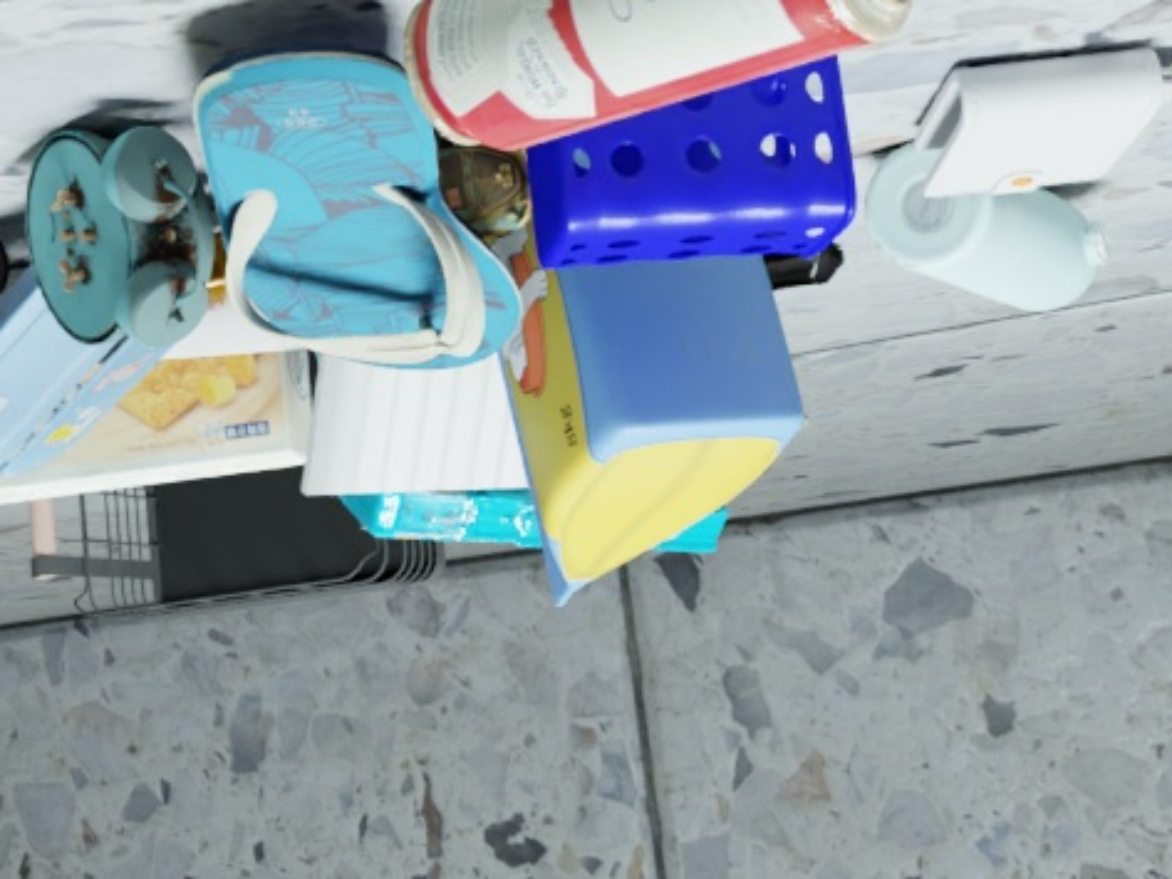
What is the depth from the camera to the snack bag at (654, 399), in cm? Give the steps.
Edges: (562, 270), (562, 597)
Physical size across the view ≈ 15.4 cm
Size in the image = 597 - 270 = 327 px
Focal length ≈ 2270 px
Distance from the camera = focal length * physical size / size in the image = 2270 * 15.4 / 327 = 106.9 cm
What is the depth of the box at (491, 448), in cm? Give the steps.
Edges: (308, 491), (722, 510)
Physical size across the view ≈ 24.0 cm
Size in the image = sqrt((722 - 308)^2 + (510 - 491)^2) = 414 px
Distance from the camera = focal length * physical size / size in the image = 2270 * 24.0 / 414 = 131.6 cm
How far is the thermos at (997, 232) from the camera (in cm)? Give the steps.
Edges: (862, 190), (1097, 270)
Physical size across the view ≈ 12.9 cm
Size in the image = sqrt((1097 - 862)^2 + (270 - 190)^2) = 248 px
Distance from the camera = focal length * physical size / size in the image = 2270 * 12.9 / 248 = 118.1 cm
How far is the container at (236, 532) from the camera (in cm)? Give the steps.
Edges: (55, 581), (427, 544)
Physical size across the view ≈ 23.2 cm
Size in the image = sqrt((427 - 55)^2 + (581 - 544)^2) = 374 px
Distance from the camera = focal length * physical size / size in the image = 2270 * 23.2 / 374 = 140.8 cm
